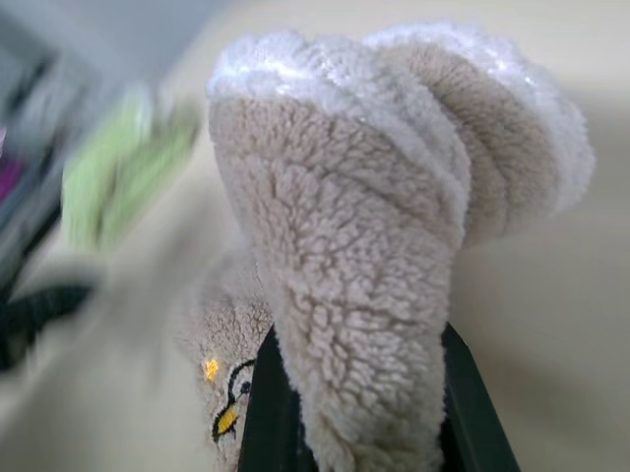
Judging by eye, the surface at (490, 168) is 7.9 centimetres from the camera.
The surface at (355, 440) sits 5.6 centimetres from the camera.
The surface at (504, 128) has a depth from the camera of 7.8 centimetres.
The camera is separated from the surface at (478, 81) by 8.0 centimetres.
From the viewpoint of this photo, the surface at (287, 82) is 6.3 centimetres away.
The difference in camera distance, the surface at (114, 140) minus the surface at (546, 439), is 29.6 centimetres.
